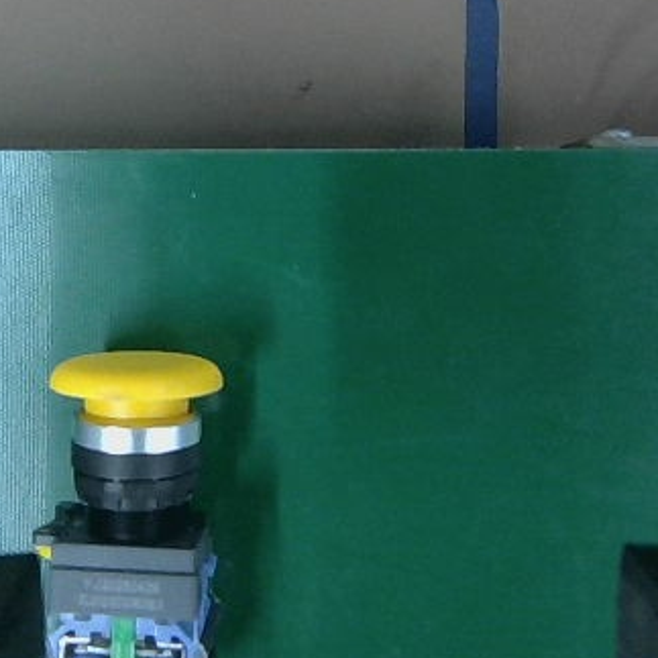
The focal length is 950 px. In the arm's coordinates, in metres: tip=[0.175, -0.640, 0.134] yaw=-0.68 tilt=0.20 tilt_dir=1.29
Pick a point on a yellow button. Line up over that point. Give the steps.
Yellow button: at (149, 388)
Going straight down, the gripper lands at: (327, 487)
Gap right in the image ≈ -0.038 m
Gap up in the image ≈ 0.027 m
Image right, in the arm's axes = (cos(yaw), sin(yaw)) = (cos(-0.68), sin(-0.68)) = (0.778, -0.629)
Image up, in the arm's axes = (-sin(yaw), cos(yaw)) = (0.629, 0.778)
Move = gap right × image right + gap up × image up = -0.038 × (0.778, -0.629) + 0.027 × (0.629, 0.778) = (-0.013, 0.045) m
Target = tip + move = (0.175, -0.640) + (-0.013, 0.045) = (0.162, -0.595) m
Distance to move = √((-0.013)² + 0.045²) = 0.047 m
Lined up to begin with (within 0.02 m)? 0.047 ≥ 0.02, so no
